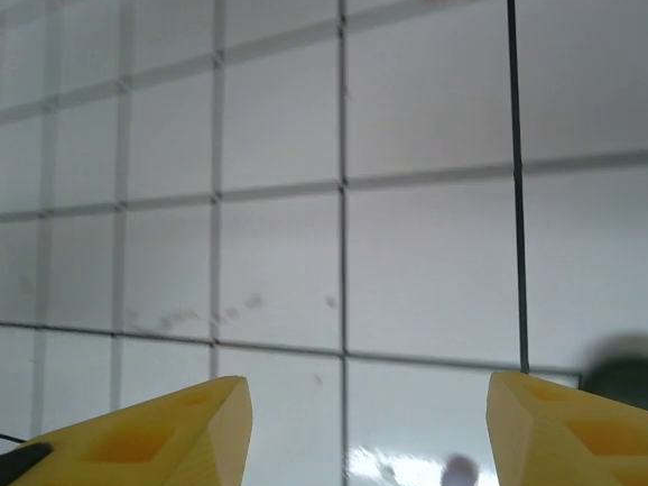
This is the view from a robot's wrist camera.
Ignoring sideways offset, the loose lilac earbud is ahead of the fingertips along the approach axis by 79 millimeters.
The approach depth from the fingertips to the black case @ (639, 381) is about 74 millimeters.
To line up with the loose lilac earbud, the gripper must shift right.
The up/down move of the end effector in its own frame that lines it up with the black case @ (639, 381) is 69 millimeters down.
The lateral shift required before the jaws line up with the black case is 119 millimeters to the right.
